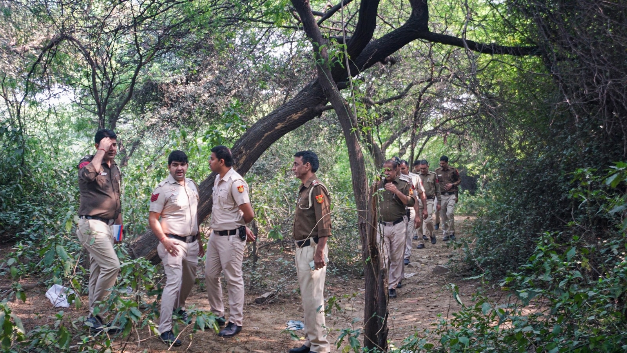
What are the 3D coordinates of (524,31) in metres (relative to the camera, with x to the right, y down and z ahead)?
(3.10, -2.13, 7.03)

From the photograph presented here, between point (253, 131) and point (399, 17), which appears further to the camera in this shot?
point (399, 17)

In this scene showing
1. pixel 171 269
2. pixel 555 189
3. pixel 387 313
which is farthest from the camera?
pixel 555 189

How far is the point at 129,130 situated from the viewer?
12.9 m

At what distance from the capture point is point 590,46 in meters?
5.69

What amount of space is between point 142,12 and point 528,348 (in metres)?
6.93

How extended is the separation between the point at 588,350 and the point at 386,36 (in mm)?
5406

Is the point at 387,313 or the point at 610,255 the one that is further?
the point at 610,255

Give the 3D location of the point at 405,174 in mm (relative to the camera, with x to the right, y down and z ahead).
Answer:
(1714, -33, 8930)

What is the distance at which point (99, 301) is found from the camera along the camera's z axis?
3873 mm

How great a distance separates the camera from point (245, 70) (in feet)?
29.0

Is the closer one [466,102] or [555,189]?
[555,189]

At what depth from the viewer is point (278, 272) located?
7.73 metres

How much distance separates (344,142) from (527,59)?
5256mm

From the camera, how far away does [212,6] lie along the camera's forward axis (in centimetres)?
759

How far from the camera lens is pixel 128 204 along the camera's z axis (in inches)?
276

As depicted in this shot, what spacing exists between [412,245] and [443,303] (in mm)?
5011

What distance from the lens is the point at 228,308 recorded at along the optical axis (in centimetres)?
631

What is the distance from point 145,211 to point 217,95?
472 cm

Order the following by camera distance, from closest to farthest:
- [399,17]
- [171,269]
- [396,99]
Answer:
1. [171,269]
2. [399,17]
3. [396,99]

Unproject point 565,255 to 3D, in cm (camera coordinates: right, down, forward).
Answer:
(194, 61, 370)

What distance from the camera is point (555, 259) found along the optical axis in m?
3.64

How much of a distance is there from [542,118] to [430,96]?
3686 mm
